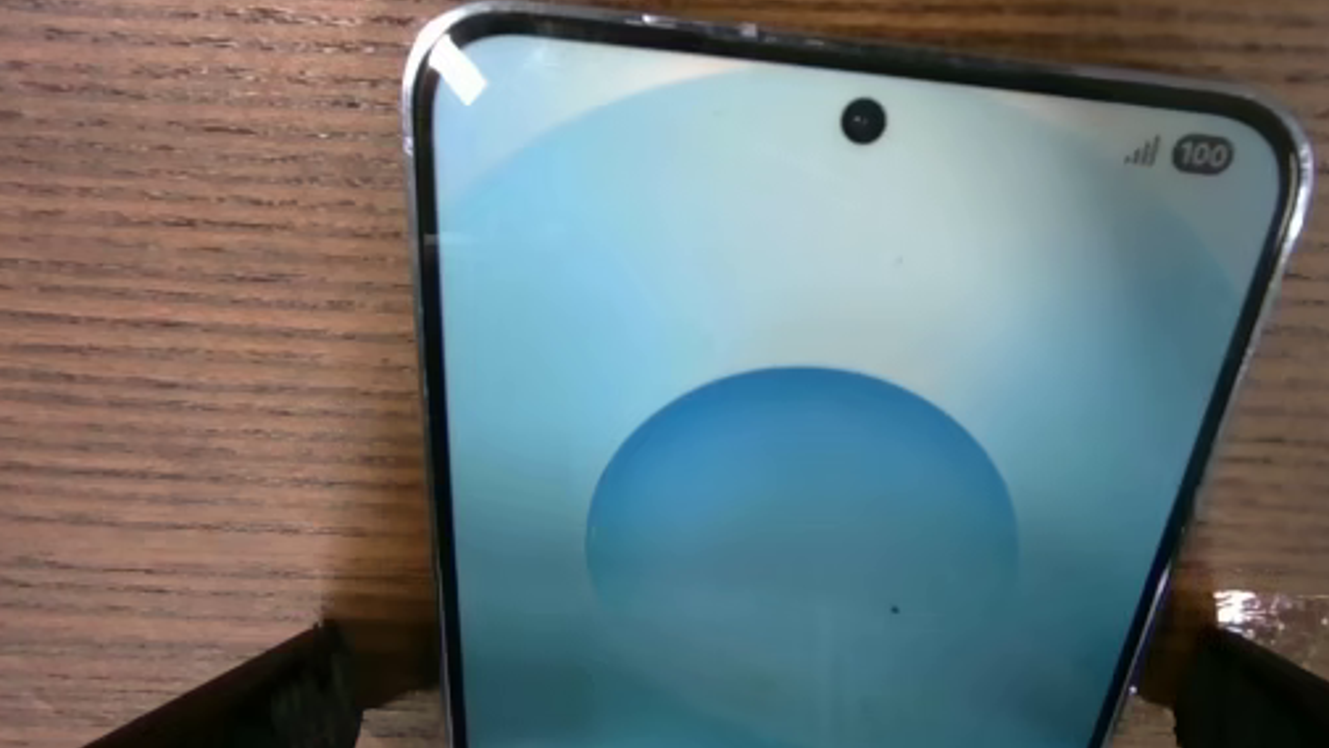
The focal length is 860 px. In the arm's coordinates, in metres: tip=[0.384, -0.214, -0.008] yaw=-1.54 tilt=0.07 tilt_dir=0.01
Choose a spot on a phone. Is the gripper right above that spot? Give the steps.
Phone: at (848, 285)
Spot straight below the gripper: (769, 673)
Gap right in the image ≈ 0.006 m
Gap up in the image ≈ 0.047 m
Image right, in the arm's axes = (cos(yaw), sin(yaw)) = (cos(-1.54), sin(-1.54)) = (0.031, -1.000)
Image up, in the arm's axes = (-sin(yaw), cos(yaw)) = (1.000, 0.031)
Move = gap right * image right + gap up * image up = 0.006 * (0.031, -1.000) + 0.047 * (1.000, 0.031) = (0.047, -0.005) m
New position = tip + move = (0.384, -0.214) + (0.047, -0.005) = (0.431, -0.219) m
Distance to move = sqrt(0.047^2 + (-0.005)^2) = 0.047 m
Lined up (within 0.02 m)? 0.047 >= 0.02, so no
